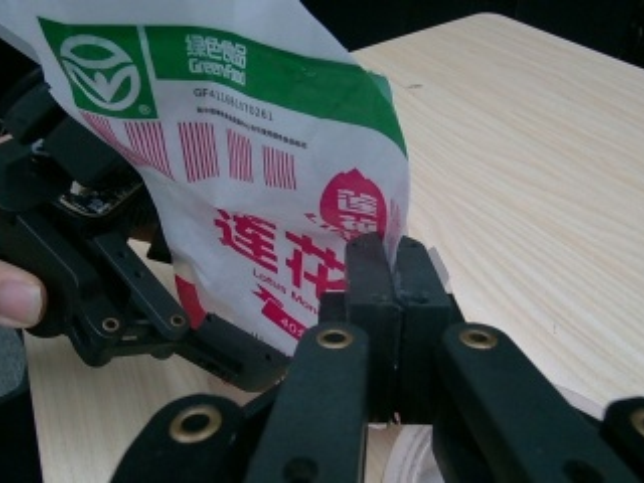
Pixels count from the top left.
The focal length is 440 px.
> What's the z-distance of pixel (x=369, y=246) from the camera? Give it in mm. Answer in JSON.
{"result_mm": 110}
> Estimate depth: pixel (x=145, y=63). Give it in mm. Answer in JSON.
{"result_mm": 118}
> Length of the straight line joining pixel (x=369, y=246) and pixel (x=612, y=47)? Give it in mm. Answer in JSON.
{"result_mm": 1590}
